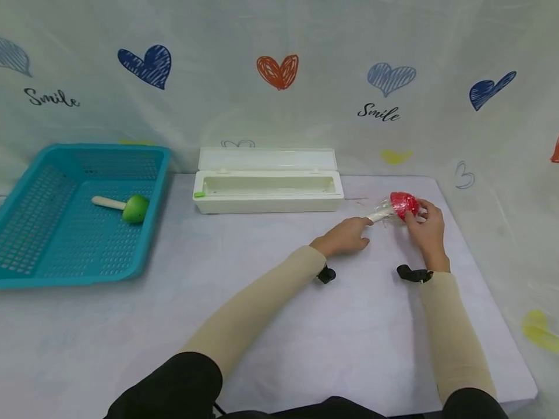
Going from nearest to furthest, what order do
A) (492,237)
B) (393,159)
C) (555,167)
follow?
(555,167) → (492,237) → (393,159)

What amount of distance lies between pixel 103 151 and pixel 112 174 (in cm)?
6.8

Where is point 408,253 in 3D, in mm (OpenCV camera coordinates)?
(317, 120, 633)

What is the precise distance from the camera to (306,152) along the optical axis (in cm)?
68.9

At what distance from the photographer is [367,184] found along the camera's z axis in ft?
2.60

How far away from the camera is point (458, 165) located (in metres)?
0.68

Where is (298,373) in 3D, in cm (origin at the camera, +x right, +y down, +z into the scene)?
(3.5, 32.7, 48.3)

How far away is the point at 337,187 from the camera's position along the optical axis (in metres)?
0.65

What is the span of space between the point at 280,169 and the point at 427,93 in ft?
1.18

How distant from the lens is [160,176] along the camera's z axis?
0.62m

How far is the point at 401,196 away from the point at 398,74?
313 mm

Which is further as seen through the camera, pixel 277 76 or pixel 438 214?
pixel 438 214

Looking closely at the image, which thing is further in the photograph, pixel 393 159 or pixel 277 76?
pixel 393 159

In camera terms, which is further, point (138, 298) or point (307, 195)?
point (307, 195)

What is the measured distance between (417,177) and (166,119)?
2.350ft

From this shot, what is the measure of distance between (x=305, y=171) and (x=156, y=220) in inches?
14.83

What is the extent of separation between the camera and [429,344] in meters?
0.45

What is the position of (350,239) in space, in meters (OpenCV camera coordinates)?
(0.147, 0.069, 0.548)

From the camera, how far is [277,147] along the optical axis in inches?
27.17

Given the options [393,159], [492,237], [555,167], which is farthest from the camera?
[393,159]

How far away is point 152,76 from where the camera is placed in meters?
0.48

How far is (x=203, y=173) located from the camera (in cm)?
65.8

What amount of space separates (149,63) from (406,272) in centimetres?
63.6
